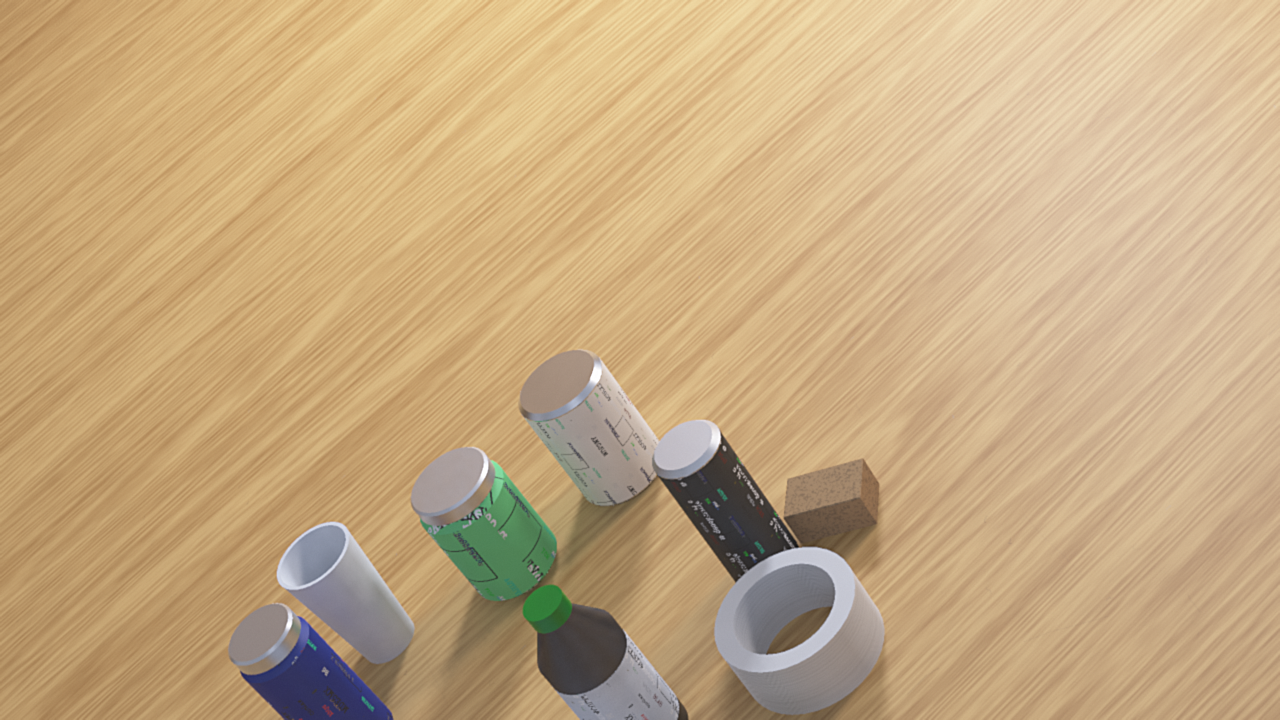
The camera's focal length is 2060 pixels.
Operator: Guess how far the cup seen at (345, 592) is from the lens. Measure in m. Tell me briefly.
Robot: 1.57 m or so.
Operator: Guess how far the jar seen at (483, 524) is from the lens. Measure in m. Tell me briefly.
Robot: 1.55 m or so.
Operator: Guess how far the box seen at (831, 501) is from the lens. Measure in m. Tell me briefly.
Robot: 1.45 m or so.
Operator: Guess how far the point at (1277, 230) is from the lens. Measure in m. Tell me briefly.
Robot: 1.47 m or so.
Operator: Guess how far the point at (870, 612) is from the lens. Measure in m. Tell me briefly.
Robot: 1.37 m or so.
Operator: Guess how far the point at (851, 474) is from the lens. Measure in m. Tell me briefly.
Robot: 1.46 m or so.
